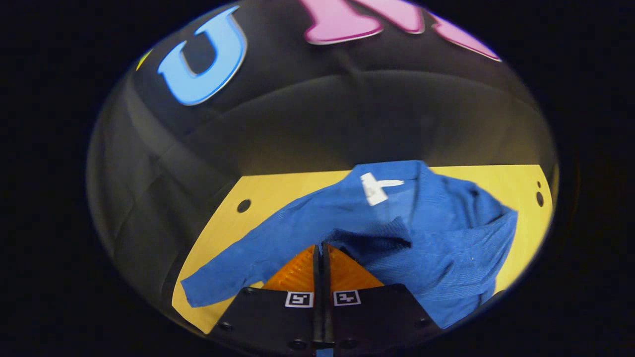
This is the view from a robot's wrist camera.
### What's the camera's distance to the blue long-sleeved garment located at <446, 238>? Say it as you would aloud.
eighteen centimetres

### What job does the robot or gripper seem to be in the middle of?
Handling or folding a garment

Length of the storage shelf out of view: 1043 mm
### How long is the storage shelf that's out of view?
1043 mm

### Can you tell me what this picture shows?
A gripper with orange fingers reaches toward a blue long-sleeved garment spread on a yellow surface, with a dark backdrop bearing large blue and pink letters behind it.

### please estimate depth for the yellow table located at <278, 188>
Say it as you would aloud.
forty-five centimetres

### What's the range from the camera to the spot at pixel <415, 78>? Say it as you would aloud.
sixteen centimetres

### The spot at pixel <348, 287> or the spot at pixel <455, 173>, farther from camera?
the spot at pixel <455, 173>

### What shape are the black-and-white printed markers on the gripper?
They look roughly square.

